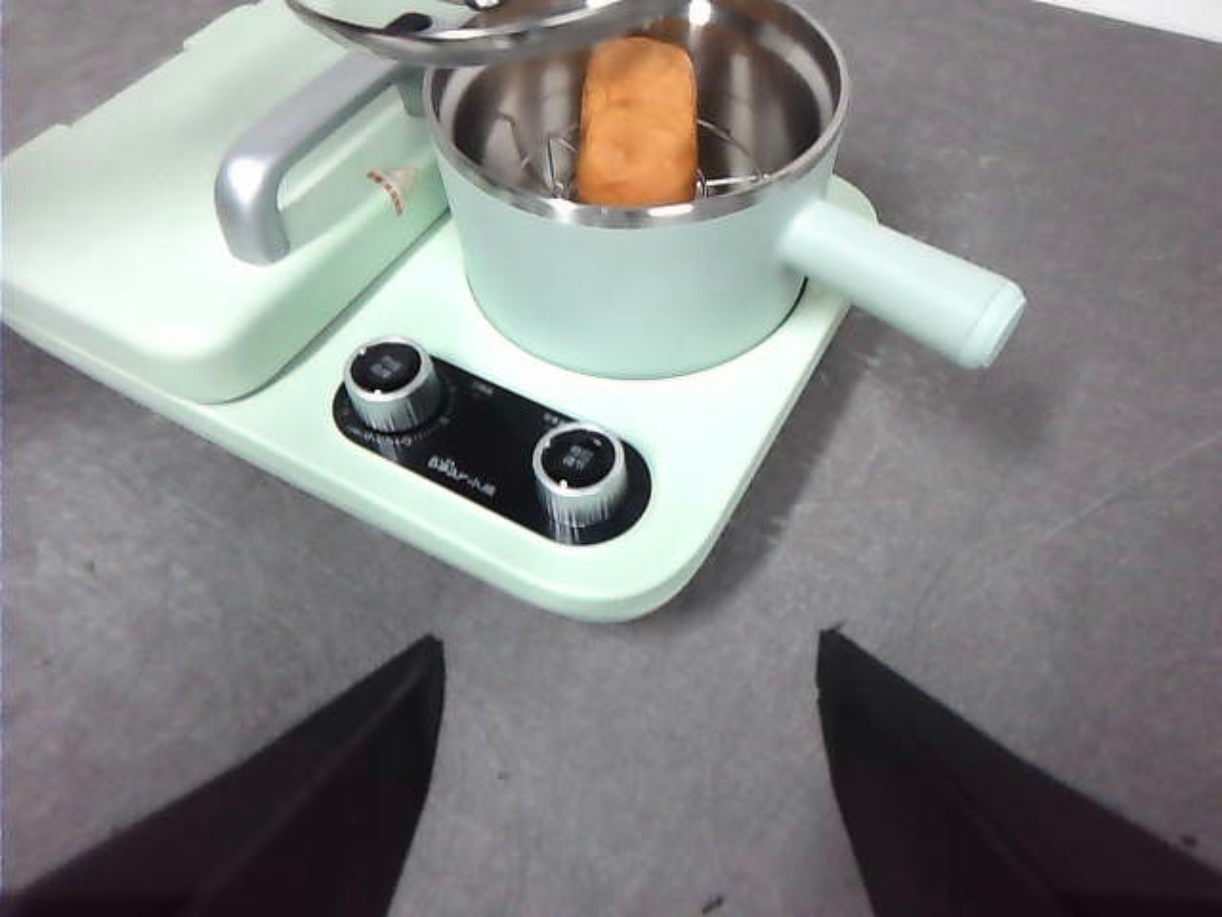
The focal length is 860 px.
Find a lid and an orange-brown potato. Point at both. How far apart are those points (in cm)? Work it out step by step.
Lid: pixel (531, 37), depth: about 28.9 cm
Orange-brown potato: pixel (638, 94), depth: about 32.2 cm
Offset across the image: about 3.7 cm
Depth offset = 32.2 - 28.9 = 3.3 cm
Straight-line distance = sqrt(offset across the image^2 + depth offset^2) = sqrt(3.7^2 + 3.3^2) = 5.0 cm
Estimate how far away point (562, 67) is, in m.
0.366
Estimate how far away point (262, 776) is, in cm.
8.3
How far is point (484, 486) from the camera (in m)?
0.321
